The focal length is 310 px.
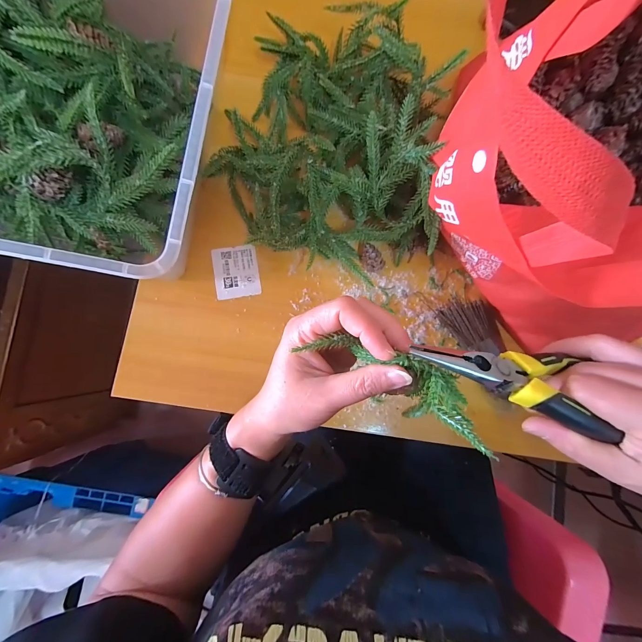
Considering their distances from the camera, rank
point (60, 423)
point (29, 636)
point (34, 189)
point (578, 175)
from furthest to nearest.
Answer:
point (60, 423) → point (34, 189) → point (29, 636) → point (578, 175)

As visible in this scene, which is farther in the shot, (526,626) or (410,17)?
(410,17)

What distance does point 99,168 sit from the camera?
233 millimetres

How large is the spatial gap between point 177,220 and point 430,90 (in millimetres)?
285

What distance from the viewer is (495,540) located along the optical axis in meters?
0.391

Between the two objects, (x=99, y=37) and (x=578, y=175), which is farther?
(x=99, y=37)

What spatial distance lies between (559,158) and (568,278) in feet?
0.541

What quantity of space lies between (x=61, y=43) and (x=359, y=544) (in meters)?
0.425

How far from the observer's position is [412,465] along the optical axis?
1.343 feet

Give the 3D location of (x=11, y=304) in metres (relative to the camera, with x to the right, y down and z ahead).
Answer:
(-0.435, -0.023, 0.430)

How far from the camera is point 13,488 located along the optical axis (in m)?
0.493

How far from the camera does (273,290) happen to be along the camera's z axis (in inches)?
13.52

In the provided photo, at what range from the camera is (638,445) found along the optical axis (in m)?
0.163

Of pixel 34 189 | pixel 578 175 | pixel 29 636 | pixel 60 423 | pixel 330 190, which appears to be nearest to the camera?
pixel 578 175

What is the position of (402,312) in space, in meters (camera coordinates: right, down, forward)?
(0.093, -0.009, 0.352)

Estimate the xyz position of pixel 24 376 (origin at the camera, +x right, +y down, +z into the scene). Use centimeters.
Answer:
(-44.0, 8.2, 45.3)

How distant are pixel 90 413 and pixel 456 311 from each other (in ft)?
2.292

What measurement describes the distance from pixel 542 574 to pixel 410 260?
0.384 m

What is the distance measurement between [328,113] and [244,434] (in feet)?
1.074

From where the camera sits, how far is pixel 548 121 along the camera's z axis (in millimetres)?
93

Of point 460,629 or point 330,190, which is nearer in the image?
point 460,629

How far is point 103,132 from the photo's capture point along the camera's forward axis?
23.7 cm

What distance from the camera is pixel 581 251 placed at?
16.9 cm
